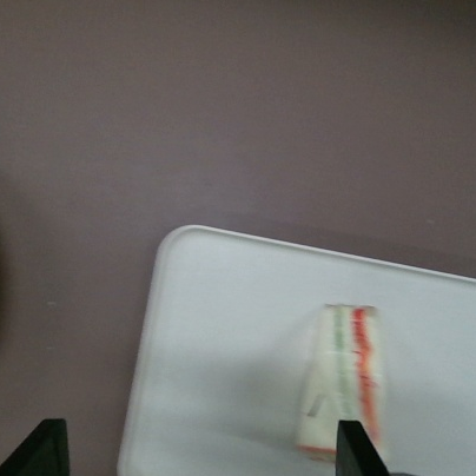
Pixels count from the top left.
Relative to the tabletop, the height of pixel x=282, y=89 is 0 centimeters.
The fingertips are 27 centimeters off the tabletop.
